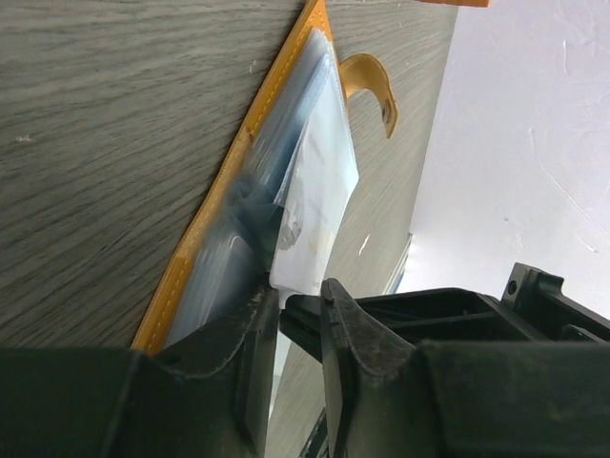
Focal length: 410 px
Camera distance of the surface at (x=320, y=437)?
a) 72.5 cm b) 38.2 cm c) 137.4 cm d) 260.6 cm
b)

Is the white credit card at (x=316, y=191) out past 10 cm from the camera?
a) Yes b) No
a)

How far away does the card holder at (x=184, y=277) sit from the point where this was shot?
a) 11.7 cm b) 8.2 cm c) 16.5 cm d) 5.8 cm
a)

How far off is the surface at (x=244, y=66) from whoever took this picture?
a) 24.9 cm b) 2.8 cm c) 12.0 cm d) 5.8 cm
c)

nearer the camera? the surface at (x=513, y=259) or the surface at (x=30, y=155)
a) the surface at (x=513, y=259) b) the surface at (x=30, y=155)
b)

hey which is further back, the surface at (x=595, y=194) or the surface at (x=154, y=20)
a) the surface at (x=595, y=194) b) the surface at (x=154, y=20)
a)

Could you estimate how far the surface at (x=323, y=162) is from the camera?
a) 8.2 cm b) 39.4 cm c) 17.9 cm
c)

